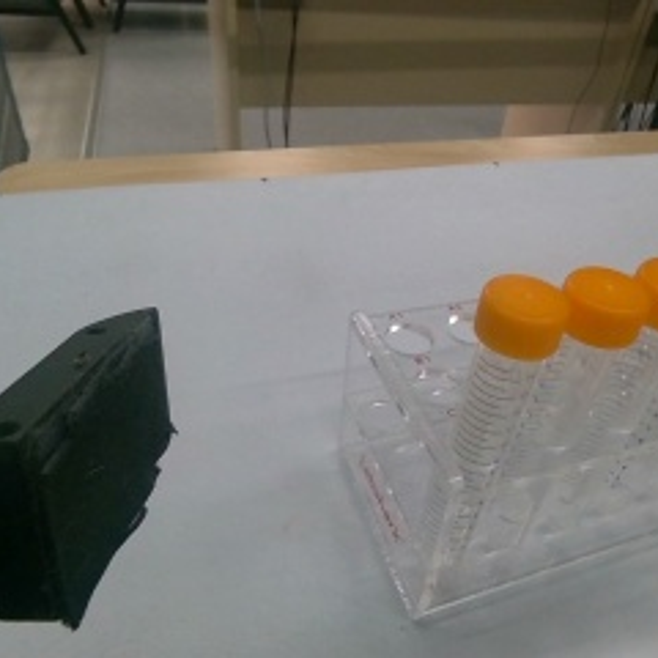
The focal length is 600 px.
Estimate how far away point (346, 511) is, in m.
0.23
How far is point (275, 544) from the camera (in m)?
0.22
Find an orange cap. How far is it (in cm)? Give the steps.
Position in the image: (525, 308)
Opposite edges: (478, 304), (562, 329)
Span in pixels = √((562 − 478)² + (329 − 304)²) = 88 px
Real span ≈ 2.0 cm
Distance = focal length × real span / span in pixels = 600 × 2.0 / 88 = 13.6 cm
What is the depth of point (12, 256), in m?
0.35
